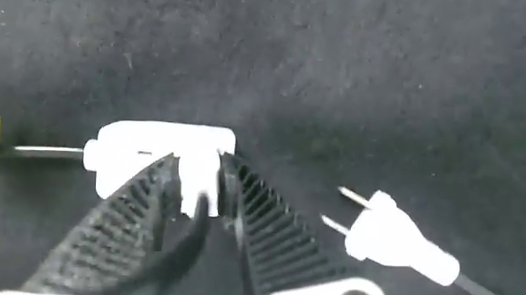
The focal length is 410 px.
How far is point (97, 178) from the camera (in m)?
0.170
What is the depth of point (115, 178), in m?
0.152
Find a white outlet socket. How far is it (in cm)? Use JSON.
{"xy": [129, 152], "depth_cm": 15.1}
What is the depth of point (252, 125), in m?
0.158
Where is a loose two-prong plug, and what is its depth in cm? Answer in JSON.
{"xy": [389, 239], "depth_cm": 15.3}
